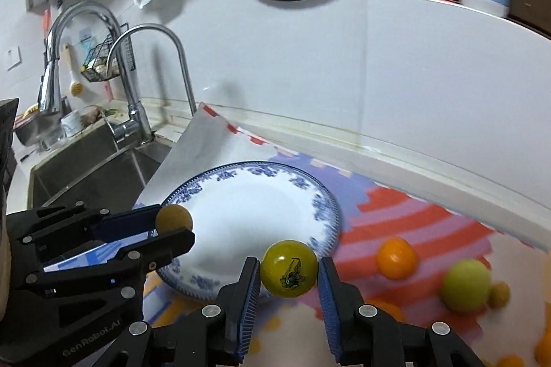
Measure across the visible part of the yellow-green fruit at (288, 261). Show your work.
True size ~ 2.8 cm
Endpoints: (288, 240), (288, 297)
Size in the image = 297 - 240 = 57 px
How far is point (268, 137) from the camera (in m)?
0.389
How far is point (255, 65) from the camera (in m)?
0.339
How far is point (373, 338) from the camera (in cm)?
6.3
